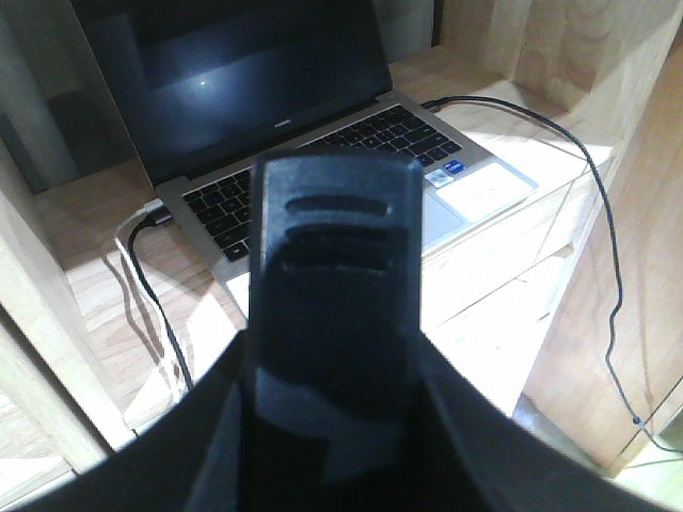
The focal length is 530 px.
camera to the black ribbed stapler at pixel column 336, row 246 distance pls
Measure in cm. About 8.7 centimeters from the camera.
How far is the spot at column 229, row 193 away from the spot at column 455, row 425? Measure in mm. Straight line: 440 millimeters.
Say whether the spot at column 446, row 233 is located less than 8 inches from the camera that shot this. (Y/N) N
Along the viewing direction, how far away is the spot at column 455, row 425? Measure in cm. 7.4 centimeters or so.
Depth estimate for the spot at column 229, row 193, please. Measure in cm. 49.5 centimeters.
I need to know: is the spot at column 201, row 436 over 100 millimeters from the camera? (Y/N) N
